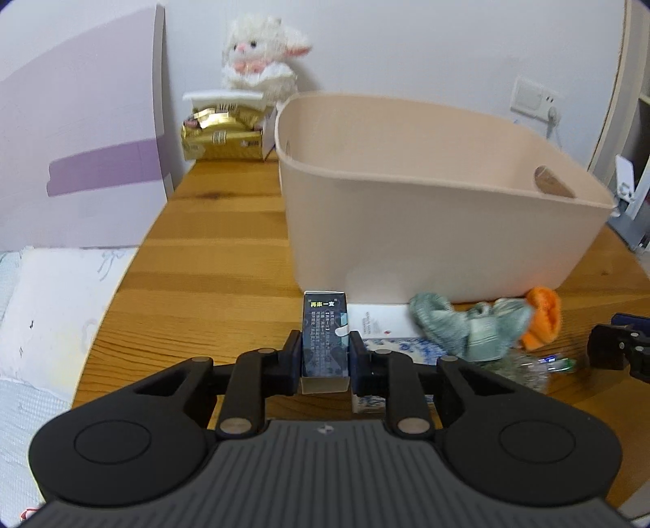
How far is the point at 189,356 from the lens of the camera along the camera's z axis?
0.653 feet

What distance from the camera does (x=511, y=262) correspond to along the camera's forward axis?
7.76 inches

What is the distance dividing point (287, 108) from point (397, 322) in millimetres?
211

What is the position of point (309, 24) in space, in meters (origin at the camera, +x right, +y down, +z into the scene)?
(-0.033, -0.476, 0.466)

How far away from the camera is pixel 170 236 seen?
11.65 inches

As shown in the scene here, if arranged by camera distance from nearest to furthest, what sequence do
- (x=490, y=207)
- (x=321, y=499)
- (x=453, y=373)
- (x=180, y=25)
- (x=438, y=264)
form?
1. (x=321, y=499)
2. (x=453, y=373)
3. (x=490, y=207)
4. (x=438, y=264)
5. (x=180, y=25)

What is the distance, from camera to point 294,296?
24.6cm

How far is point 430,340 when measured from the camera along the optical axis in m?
0.193

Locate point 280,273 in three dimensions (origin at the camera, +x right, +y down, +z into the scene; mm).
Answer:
(-40, 9, 264)

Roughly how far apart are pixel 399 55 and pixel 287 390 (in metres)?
0.658

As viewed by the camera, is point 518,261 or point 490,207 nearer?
point 490,207

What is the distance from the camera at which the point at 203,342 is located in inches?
8.21

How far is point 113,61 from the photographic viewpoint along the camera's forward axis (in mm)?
400

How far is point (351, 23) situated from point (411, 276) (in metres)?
0.556

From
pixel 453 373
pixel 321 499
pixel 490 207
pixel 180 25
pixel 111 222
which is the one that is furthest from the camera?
pixel 111 222

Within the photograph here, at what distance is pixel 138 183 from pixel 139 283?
432 millimetres

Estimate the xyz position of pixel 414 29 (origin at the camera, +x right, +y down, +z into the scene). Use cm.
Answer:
(18.3, -48.6, 47.0)

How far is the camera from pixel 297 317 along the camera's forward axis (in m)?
0.232

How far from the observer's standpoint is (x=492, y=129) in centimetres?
31.8

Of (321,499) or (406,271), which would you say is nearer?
(321,499)

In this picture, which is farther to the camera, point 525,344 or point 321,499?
point 525,344

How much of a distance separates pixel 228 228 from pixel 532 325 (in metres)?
0.303

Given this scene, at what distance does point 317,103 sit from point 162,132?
0.422m
